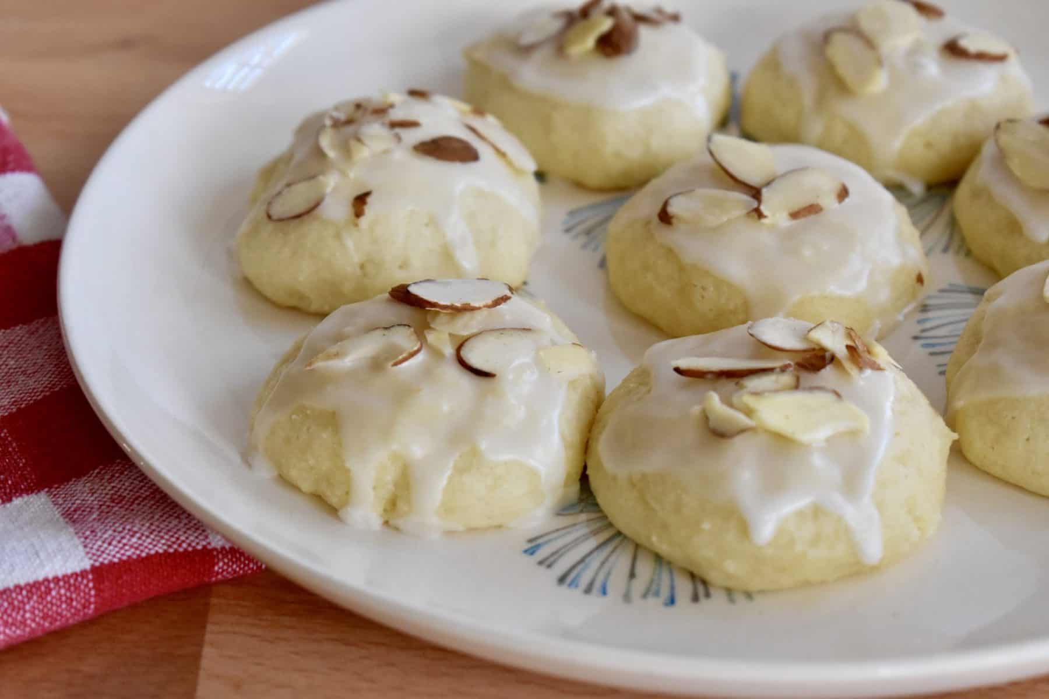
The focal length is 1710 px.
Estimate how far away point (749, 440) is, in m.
0.251
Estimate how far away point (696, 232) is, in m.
0.306
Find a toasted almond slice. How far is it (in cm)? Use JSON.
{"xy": [805, 414], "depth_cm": 25.1}
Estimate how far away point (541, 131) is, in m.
0.348
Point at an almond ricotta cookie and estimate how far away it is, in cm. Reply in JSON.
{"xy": [770, 454], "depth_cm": 25.0}
